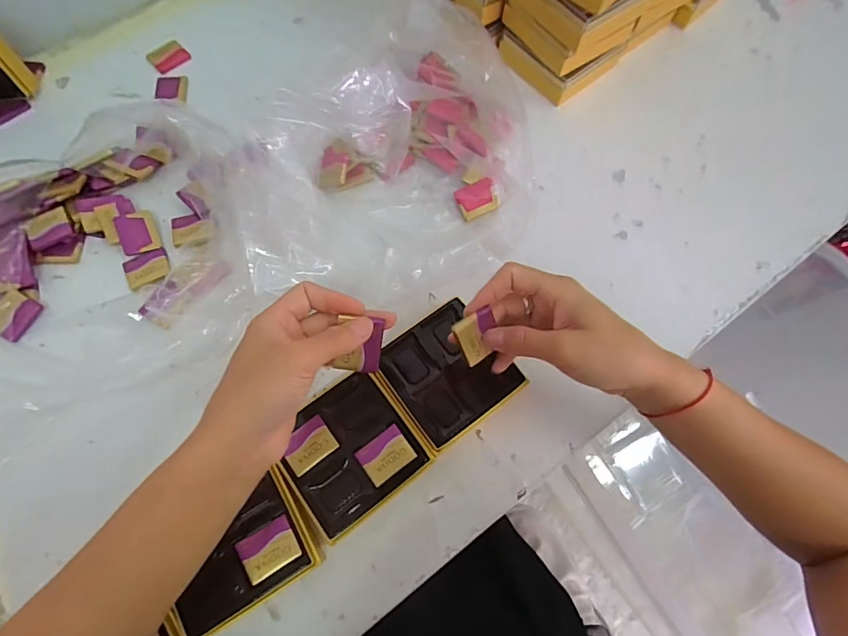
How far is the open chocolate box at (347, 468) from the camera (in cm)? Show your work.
Endpoints: (294, 491), (401, 417)
Physical span ≈ 10.3 cm
Span in pixels = √((401 − 294)² + (491 − 417)²) = 130 px
Focal length ≈ 440 px
Distance from the camera = focal length × physical span / span in pixels = 440 × 10.3 / 130 = 34.9 cm
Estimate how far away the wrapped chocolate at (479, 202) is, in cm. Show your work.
Endpoints: (458, 208), (495, 190)
Physical span ≈ 4.1 cm
Span in pixels = √((495 − 458)² + (208 − 190)²) = 41 px
Distance from the camera = focal length × physical span / span in pixels = 440 × 4.1 / 41 = 44.0 cm
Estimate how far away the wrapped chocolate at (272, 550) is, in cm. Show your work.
Endpoints: (243, 566), (294, 533)
Physical span ≈ 4.4 cm
Span in pixels = √((294 − 243)² + (566 − 533)²) = 61 px
Distance from the camera = focal length × physical span / span in pixels = 440 × 4.4 / 61 = 31.7 cm
